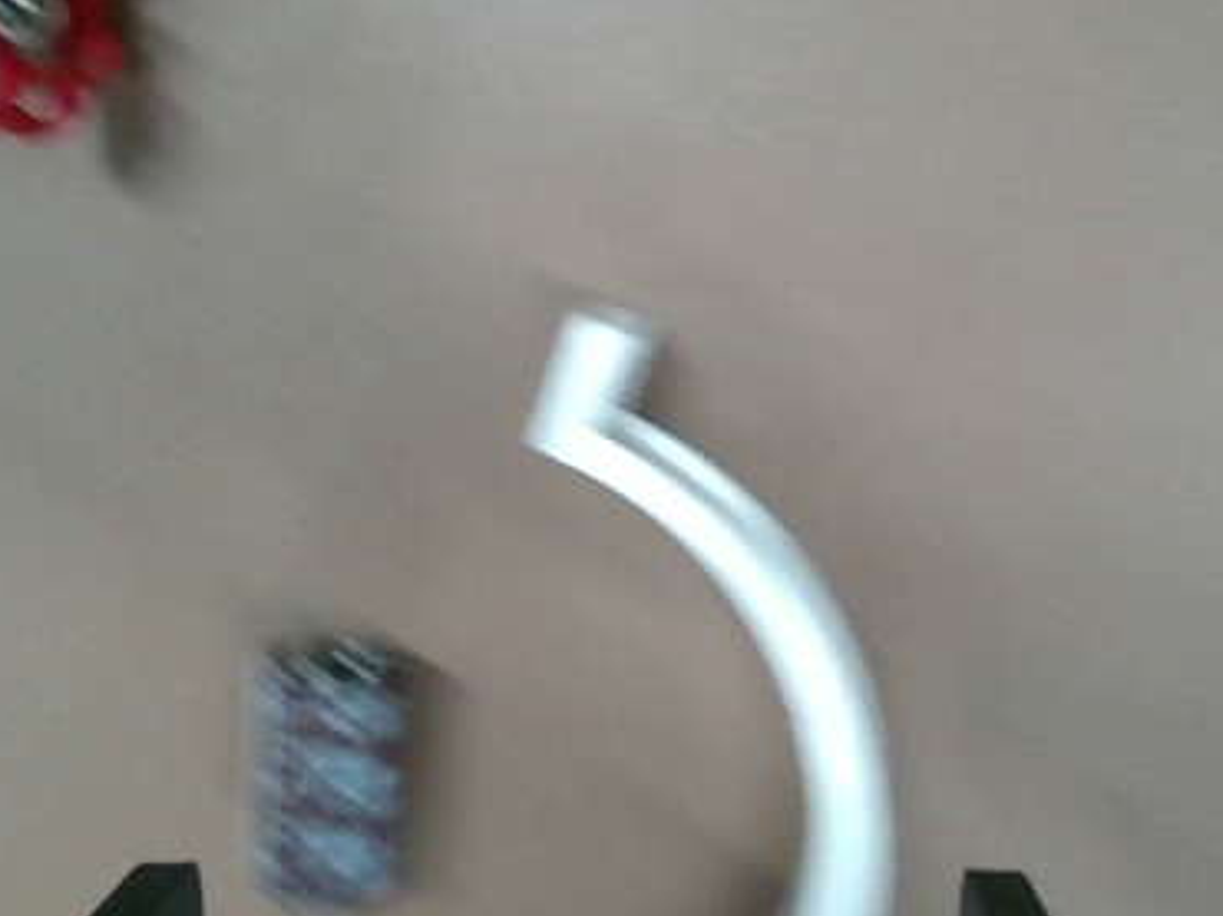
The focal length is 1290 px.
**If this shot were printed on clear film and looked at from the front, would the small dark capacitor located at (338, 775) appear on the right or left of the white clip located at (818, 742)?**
left

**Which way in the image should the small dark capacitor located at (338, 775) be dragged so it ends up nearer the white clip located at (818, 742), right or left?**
right

